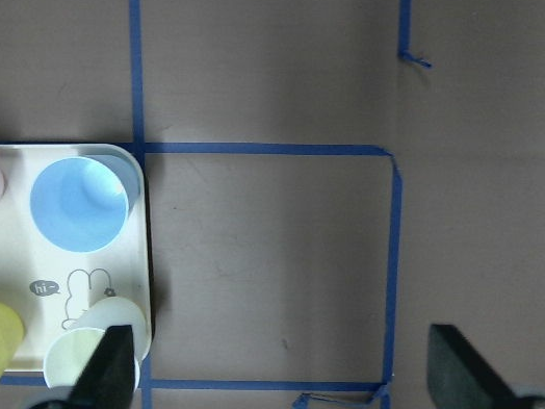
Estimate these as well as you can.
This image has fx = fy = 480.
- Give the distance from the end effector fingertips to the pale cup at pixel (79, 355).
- 343mm
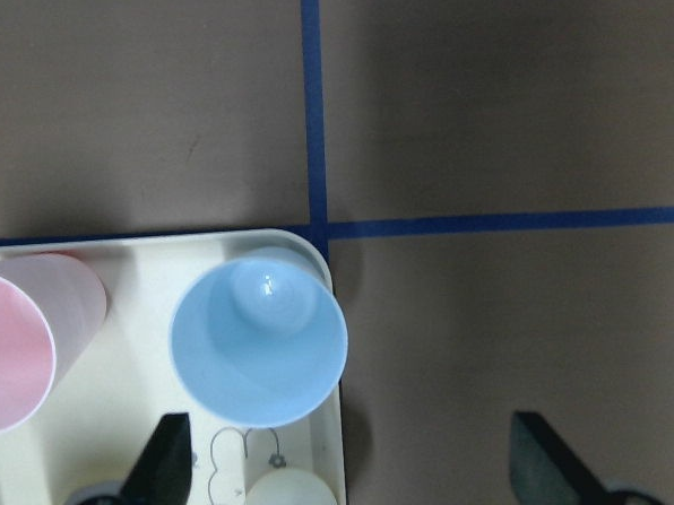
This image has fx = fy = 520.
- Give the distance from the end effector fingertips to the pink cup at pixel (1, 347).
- 212mm
